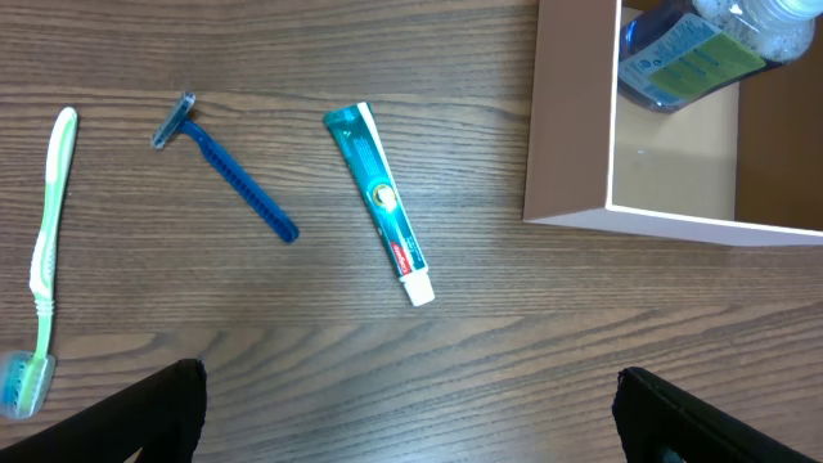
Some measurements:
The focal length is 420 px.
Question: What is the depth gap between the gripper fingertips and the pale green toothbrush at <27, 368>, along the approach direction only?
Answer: 4.6 in.

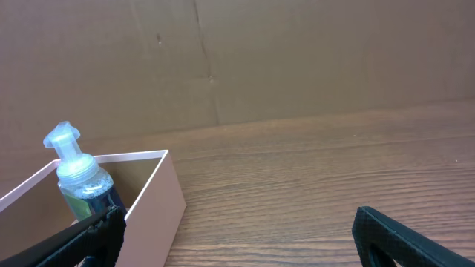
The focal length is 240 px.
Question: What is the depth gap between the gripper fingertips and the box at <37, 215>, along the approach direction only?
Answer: 6.9 in.

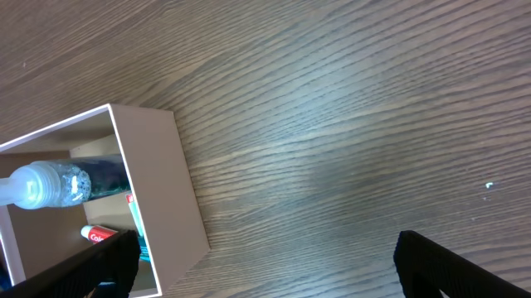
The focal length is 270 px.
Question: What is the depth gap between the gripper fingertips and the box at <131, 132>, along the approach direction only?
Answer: 6.9 in.

